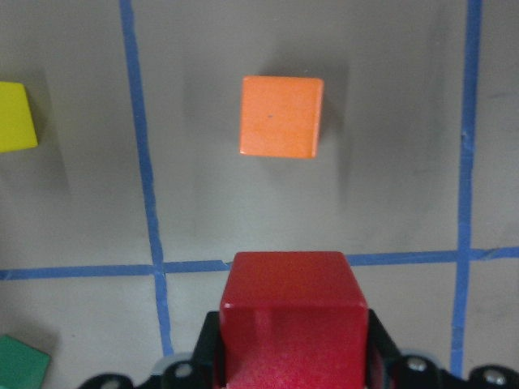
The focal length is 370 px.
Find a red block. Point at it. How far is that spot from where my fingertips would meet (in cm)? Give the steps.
Where the fingertips would meet: at (289, 332), depth ≈ 16.0 cm
Red block: at (294, 307), depth ≈ 12.7 cm
Ahead = object depth − fingertip depth = 12.7 − 16.0 = -3.3 cm
Right of the fingertips ≈ -0.1 cm
Down from the fingertips ≈ -2.1 cm
Distance = √(ahead² + right² + down²) = √((-3.3)² + (-0.1)² + (-2.1)²) = 3.9 cm
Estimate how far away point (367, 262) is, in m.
0.300
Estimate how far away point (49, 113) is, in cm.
29.3
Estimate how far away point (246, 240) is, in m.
0.304
